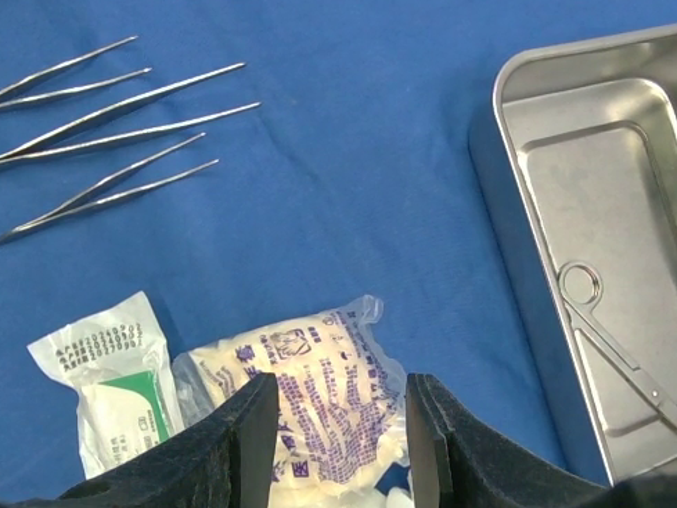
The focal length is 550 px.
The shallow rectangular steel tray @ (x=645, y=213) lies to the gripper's right.
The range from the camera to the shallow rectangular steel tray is 32 centimeters.
